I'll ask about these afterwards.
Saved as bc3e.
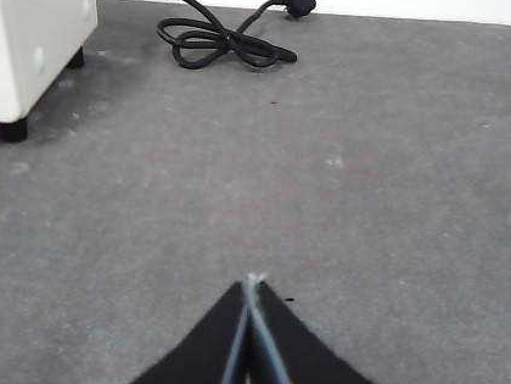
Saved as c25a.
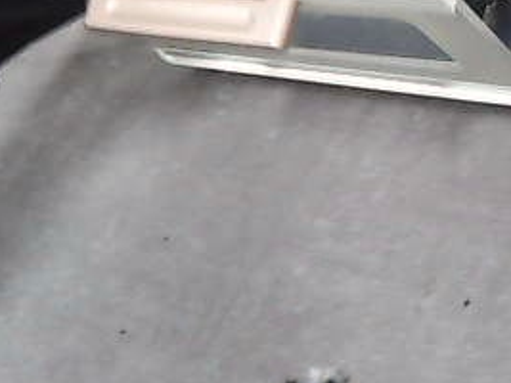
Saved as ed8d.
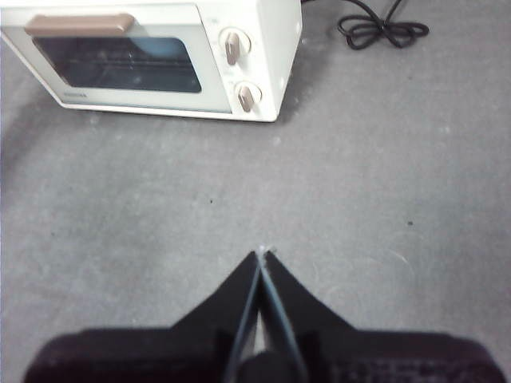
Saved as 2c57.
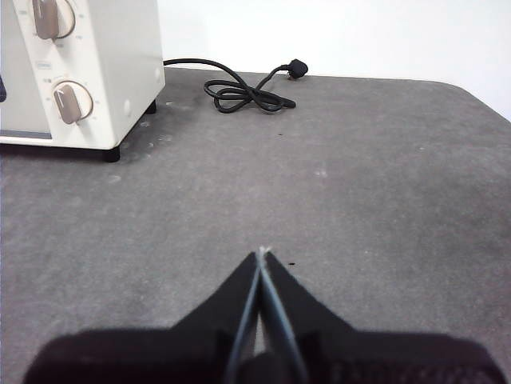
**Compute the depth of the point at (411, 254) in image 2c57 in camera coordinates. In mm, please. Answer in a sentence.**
Looking through the camera, the point at (411, 254) in image 2c57 is about 308 mm away.

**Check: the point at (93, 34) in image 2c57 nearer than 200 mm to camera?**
No

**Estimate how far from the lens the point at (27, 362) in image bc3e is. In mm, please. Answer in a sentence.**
The estimated depth of the point at (27, 362) in image bc3e from the camera is 247 mm.

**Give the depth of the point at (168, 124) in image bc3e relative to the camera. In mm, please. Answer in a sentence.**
The estimated depth of the point at (168, 124) in image bc3e from the camera is 441 mm.

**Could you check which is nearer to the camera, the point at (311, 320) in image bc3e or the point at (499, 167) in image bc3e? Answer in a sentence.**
Comparing how far the point at (311, 320) in image bc3e and the point at (499, 167) in image bc3e are from the camera, the nearer is the point at (311, 320) in image bc3e.

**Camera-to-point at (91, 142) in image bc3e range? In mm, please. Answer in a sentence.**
The point at (91, 142) in image bc3e lies at roughly 407 mm from the camera.

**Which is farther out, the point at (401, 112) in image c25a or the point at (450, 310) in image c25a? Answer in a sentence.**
Of the point at (401, 112) in image c25a and the point at (450, 310) in image c25a, the camera is farther from the point at (401, 112) in image c25a.

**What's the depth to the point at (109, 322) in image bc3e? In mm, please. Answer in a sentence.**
The point at (109, 322) in image bc3e lies at roughly 269 mm from the camera.

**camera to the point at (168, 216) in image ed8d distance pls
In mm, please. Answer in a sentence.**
Measured from the camera, the point at (168, 216) in image ed8d is 474 mm away.

